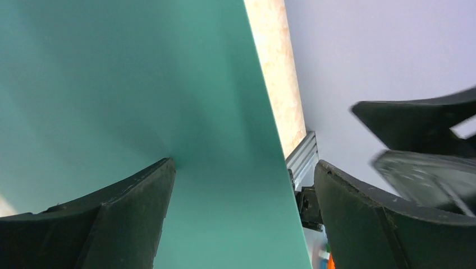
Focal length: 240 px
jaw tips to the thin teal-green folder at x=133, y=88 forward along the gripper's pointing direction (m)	0.021
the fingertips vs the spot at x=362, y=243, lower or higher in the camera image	higher
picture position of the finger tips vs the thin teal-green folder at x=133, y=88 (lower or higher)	lower
